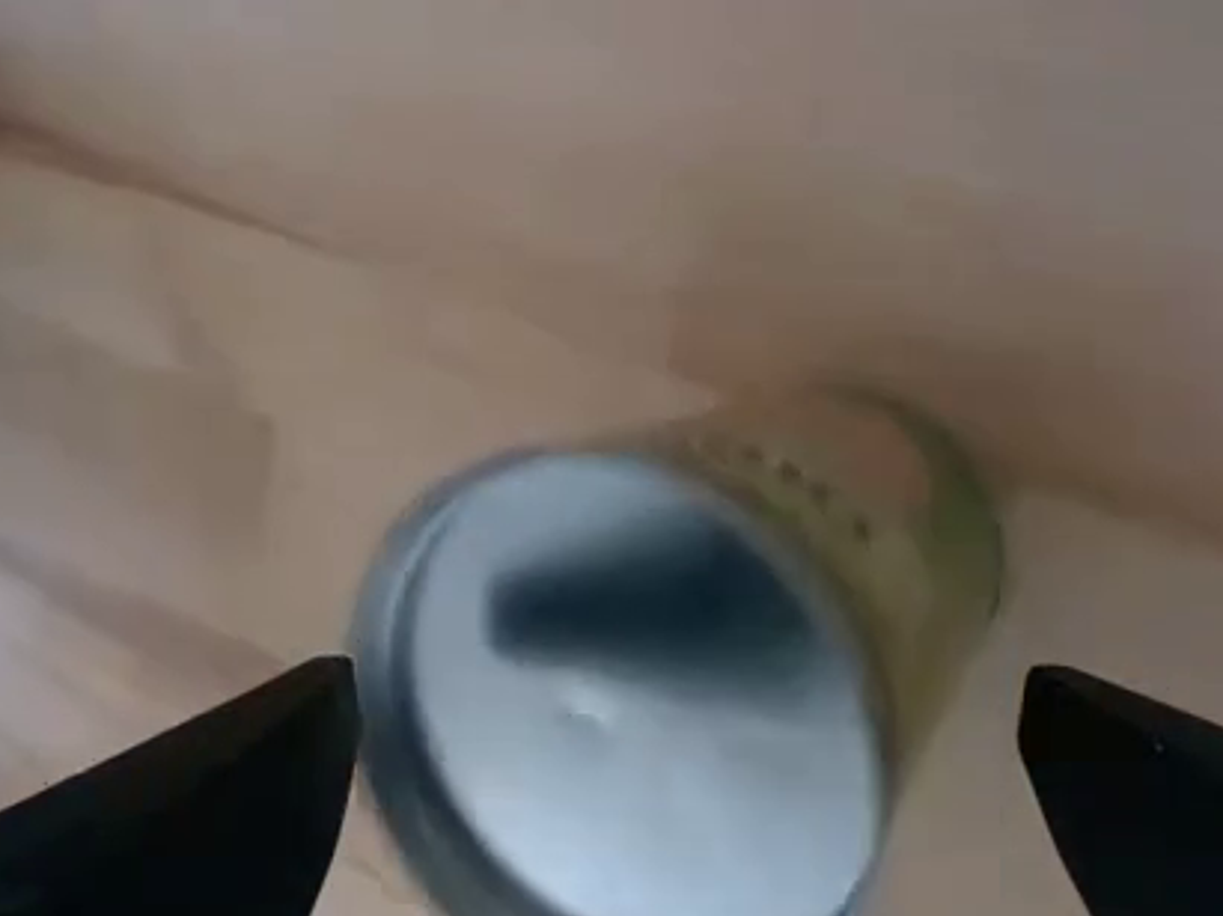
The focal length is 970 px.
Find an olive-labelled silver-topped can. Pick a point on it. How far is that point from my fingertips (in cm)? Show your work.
Where the fingertips would meet: pixel (715, 713), depth ~ 11.0 cm
Olive-labelled silver-topped can: pixel (673, 611), depth ~ 10.7 cm
Ahead = object depth - fingertip depth = 10.7 - 11.0 = -0.3 cm
Right of the fingertips ~ -0.5 cm
Down from the fingertips ~ -1.2 cm
Total distance = sqrt(ahead**2 + right**2 + down**2) = sqrt((-0.3)**2 + (-0.5)**2 + (-1.2)**2) = 1.3 cm
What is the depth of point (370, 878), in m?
0.275
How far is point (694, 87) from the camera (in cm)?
18.7
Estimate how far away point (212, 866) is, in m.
0.073
